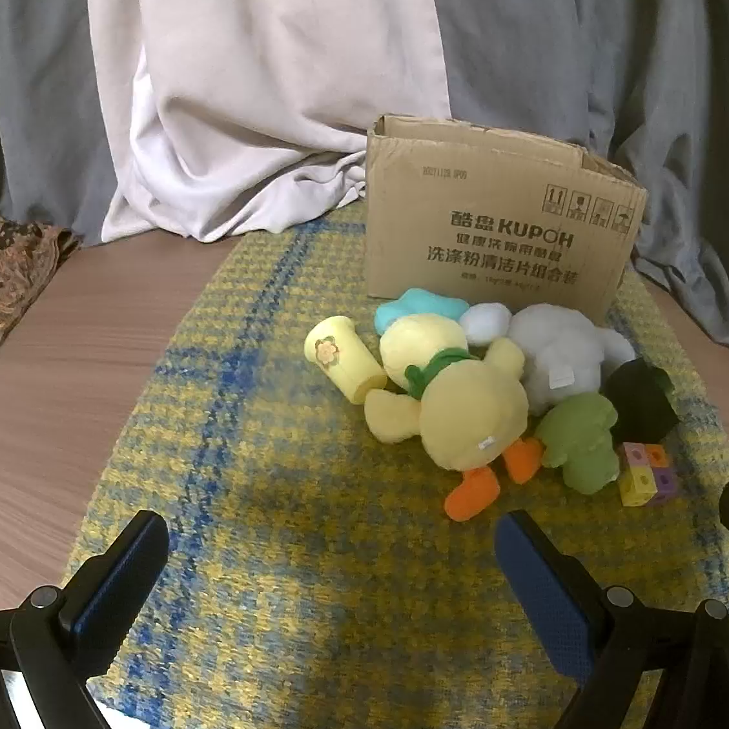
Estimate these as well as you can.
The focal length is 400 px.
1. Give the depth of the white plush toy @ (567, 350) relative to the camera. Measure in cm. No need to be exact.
Somewhere near 23 cm.
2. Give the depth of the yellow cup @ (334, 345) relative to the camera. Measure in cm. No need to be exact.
Somewhere near 27 cm.
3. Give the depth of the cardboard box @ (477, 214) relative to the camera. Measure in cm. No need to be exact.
Somewhere near 27 cm.
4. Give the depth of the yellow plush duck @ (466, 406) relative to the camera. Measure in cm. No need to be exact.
Somewhere near 20 cm.
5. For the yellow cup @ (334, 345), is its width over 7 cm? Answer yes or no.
no
